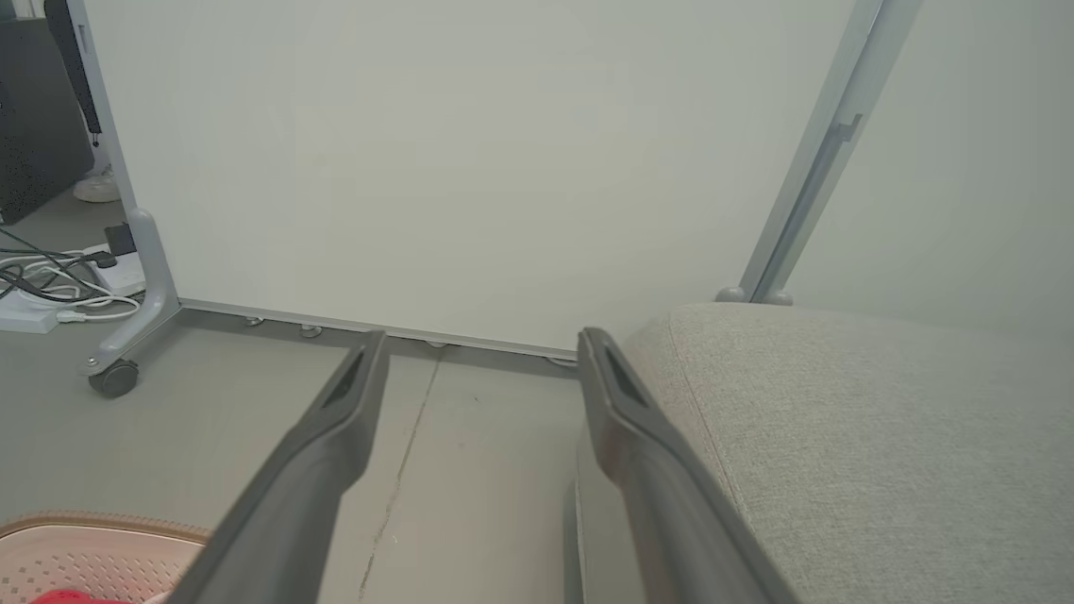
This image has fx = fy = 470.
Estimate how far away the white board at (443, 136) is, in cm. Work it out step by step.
Real span ~ 92.4 cm
Endpoints: (119, 136), (799, 136)
Span in pixels = 799 - 119 = 680 px
Depth = focal length * real span / span in pixels = 470 * 92.4 / 680 = 63.9 cm
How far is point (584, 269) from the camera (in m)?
0.709
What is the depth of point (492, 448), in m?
0.670
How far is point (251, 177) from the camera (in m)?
0.678
